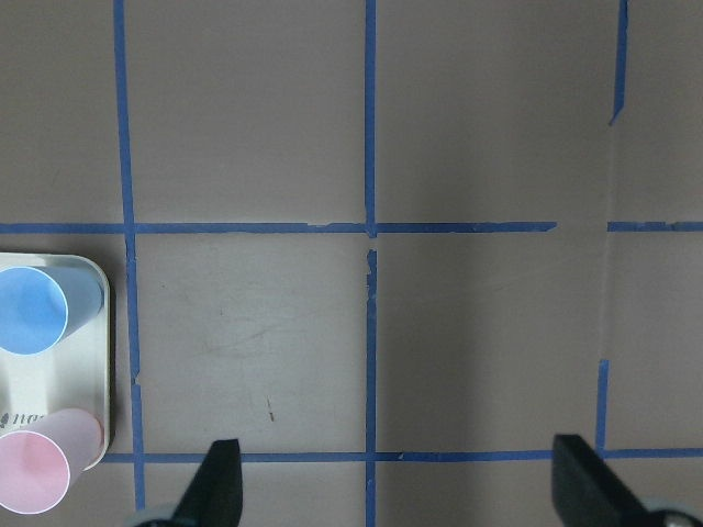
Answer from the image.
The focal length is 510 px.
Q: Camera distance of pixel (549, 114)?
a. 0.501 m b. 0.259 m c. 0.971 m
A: a.
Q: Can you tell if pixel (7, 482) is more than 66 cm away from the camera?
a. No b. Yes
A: a.
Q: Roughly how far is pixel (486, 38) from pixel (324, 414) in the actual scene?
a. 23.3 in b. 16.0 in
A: b.
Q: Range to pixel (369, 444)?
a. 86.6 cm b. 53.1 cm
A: b.
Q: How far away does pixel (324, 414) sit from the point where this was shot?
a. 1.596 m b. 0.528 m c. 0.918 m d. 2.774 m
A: b.
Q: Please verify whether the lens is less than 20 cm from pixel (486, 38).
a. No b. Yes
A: a.
